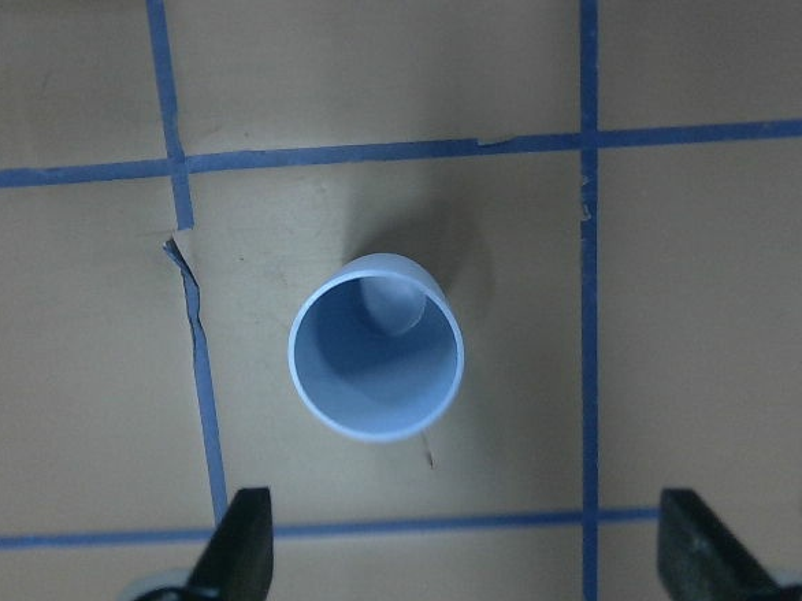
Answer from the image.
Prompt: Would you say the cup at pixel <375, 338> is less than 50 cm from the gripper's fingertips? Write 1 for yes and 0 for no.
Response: 1

